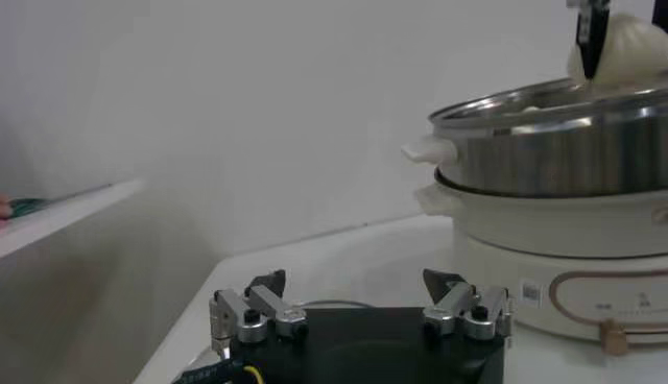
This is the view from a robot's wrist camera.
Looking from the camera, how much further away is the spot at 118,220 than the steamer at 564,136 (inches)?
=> 17.9 inches, approximately.
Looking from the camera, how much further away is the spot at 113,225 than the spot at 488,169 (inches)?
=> 15.9 inches, approximately.
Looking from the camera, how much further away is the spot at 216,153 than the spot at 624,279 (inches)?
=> 16.0 inches, approximately.
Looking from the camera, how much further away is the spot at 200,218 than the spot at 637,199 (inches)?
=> 18.4 inches, approximately.
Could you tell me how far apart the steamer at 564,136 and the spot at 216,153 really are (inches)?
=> About 23.2 inches, straight-line.
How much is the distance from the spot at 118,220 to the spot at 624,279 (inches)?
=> They're about 32.1 inches apart.
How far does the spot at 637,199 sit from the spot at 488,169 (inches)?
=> Around 4.2 inches, point to point.
